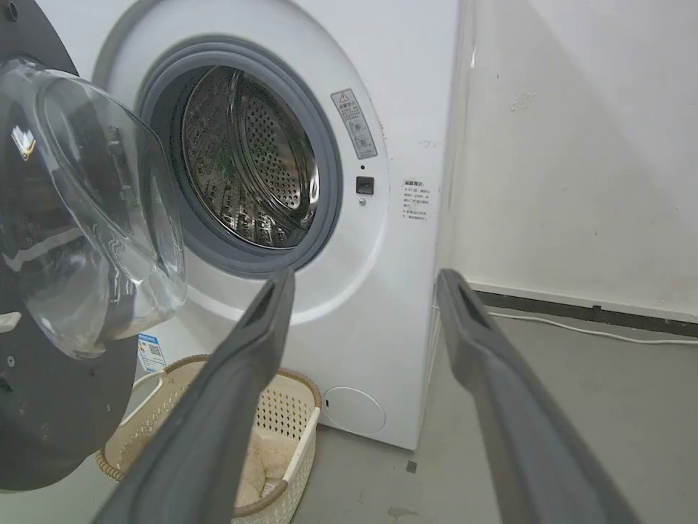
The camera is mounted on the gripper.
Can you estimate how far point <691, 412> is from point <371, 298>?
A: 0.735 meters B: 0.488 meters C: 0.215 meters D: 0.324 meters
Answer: A
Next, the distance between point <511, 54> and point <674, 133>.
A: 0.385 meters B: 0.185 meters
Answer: A
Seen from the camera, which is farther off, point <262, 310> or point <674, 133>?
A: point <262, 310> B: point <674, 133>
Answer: B
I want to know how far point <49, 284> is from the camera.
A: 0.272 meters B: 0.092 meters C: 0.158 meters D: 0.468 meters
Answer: A
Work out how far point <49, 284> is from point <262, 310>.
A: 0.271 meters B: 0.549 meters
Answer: A
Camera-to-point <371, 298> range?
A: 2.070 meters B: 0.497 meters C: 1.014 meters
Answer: B
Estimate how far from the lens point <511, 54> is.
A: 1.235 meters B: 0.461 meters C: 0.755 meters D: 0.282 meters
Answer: C
